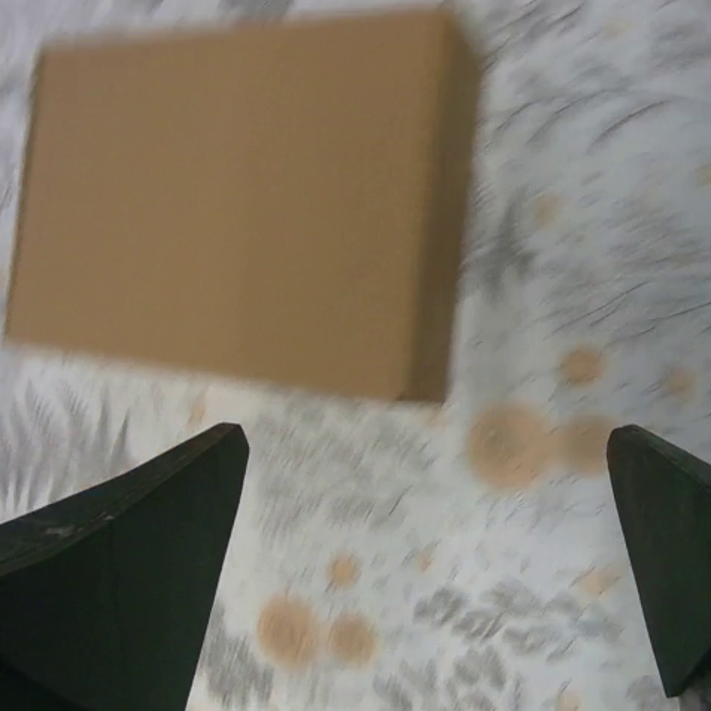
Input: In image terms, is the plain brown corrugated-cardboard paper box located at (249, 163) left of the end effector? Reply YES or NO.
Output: YES.
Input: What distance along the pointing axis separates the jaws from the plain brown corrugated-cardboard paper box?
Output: Something like 19.7 cm.
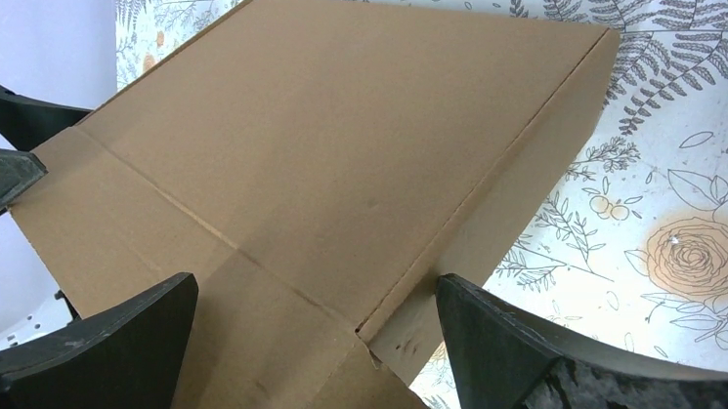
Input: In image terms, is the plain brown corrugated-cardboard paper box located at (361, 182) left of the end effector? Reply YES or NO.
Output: NO.
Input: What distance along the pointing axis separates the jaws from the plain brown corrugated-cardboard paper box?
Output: Something like 3.8 cm.
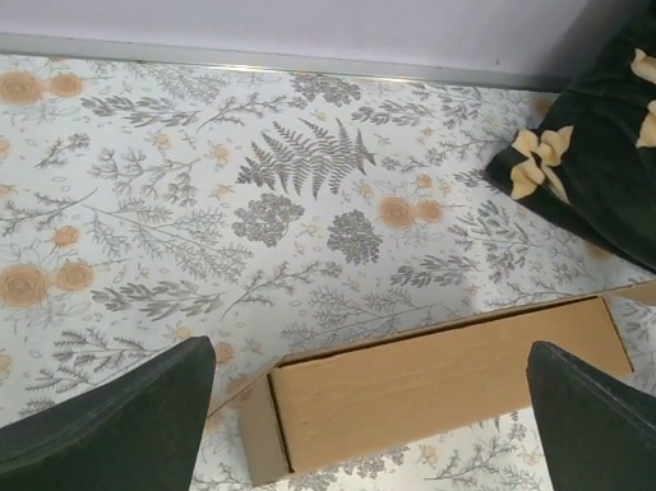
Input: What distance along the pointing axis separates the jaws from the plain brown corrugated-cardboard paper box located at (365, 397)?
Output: Something like 7.6 cm.
